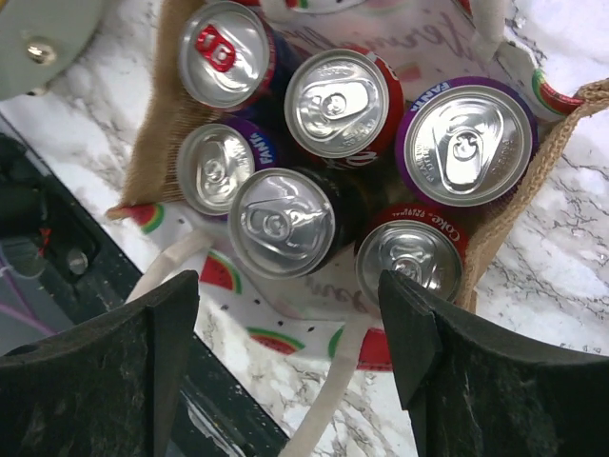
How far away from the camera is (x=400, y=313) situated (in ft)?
0.395

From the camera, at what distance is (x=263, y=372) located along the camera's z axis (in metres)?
0.373

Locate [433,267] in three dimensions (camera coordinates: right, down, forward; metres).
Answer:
(0.062, 0.018, 0.184)

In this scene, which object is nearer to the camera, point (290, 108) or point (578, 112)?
point (578, 112)

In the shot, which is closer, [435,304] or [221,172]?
[435,304]

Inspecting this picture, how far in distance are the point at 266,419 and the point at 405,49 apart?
0.355 m

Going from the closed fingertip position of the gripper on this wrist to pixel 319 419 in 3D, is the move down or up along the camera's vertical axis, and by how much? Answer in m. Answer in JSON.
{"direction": "down", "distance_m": 0.063}

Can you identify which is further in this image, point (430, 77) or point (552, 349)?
point (430, 77)

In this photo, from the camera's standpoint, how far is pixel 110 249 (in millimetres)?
417

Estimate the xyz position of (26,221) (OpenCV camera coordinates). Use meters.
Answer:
(-0.311, -0.010, 0.410)

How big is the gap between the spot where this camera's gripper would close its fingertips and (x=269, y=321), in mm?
64

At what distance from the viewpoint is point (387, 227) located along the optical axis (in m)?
0.191

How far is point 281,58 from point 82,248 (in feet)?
1.164

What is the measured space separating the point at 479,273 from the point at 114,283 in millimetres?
394

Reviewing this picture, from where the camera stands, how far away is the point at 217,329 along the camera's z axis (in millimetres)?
384

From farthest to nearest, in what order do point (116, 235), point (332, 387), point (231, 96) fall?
point (116, 235) > point (231, 96) > point (332, 387)

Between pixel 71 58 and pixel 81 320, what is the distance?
29.2 cm

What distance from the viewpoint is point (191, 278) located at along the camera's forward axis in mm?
139

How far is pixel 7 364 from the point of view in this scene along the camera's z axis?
0.061 m

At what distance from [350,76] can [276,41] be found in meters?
0.041

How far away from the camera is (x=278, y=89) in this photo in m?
0.196

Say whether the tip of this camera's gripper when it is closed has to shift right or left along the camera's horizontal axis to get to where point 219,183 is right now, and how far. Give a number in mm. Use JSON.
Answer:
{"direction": "left", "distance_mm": 45}

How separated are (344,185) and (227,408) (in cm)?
31.2

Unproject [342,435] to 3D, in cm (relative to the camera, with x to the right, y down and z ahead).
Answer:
(3.4, 19.5, 35.4)

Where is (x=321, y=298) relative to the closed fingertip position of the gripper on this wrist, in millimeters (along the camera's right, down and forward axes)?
(16, 24, 83)

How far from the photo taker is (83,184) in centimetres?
41.4

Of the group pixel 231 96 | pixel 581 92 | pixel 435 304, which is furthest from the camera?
pixel 231 96
